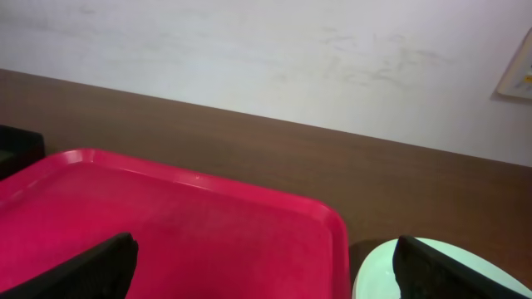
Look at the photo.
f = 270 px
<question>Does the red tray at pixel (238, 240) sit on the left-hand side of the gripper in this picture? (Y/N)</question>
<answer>Y</answer>
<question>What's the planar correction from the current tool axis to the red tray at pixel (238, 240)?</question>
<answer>Move the gripper 2.9 centimeters left and 15.0 centimeters down.</answer>
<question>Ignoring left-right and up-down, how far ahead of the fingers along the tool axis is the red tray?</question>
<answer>Close to 16.2 centimeters.</answer>
